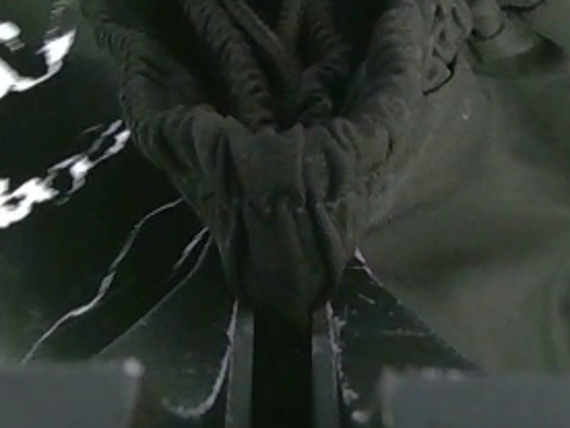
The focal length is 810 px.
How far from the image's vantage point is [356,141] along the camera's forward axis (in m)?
0.106

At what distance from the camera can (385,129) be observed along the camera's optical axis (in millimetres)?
110

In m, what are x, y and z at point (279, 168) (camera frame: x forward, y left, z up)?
(0.101, 0.001, 0.006)

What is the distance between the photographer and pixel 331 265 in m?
0.099

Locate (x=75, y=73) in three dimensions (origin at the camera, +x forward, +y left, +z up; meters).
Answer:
(0.300, 0.079, 0.053)

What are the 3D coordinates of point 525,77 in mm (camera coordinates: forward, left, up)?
(199, -61, 34)

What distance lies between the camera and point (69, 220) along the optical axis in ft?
0.991

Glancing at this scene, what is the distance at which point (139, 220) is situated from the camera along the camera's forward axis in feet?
1.042

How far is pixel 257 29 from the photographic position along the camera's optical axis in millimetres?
131

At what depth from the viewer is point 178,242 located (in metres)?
0.328

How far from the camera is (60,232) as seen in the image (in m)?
0.301

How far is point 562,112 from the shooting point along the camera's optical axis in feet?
0.667
